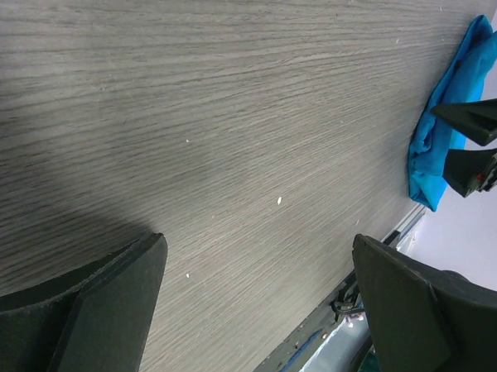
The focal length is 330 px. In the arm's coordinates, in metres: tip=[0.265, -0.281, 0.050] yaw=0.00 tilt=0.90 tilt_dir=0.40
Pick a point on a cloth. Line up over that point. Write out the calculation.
Cloth: pixel (460, 84)
Where the gripper would land: (203, 209)
Offset right in the image ≈ 0.394 m
Offset up in the image ≈ 0.003 m
Image right, in the arm's axes = (cos(yaw), sin(yaw)) = (cos(0.00), sin(0.00)) = (1.000, 0.000)
Image up, in the arm's axes = (-sin(yaw), cos(yaw)) = (0.000, 1.000)
Move = offset right × image right + offset up × image up = 0.394 × (1.000, 0.000) + 0.003 × (0.000, 1.000) = (0.394, 0.003) m
New position = tip + move = (0.265, -0.281) + (0.394, 0.003) = (0.659, -0.278) m
Length of the move = √(0.394² + 0.003²) = 0.394 m
Lined up to begin with (within 0.02 m)? 0.394 ≥ 0.02, so no
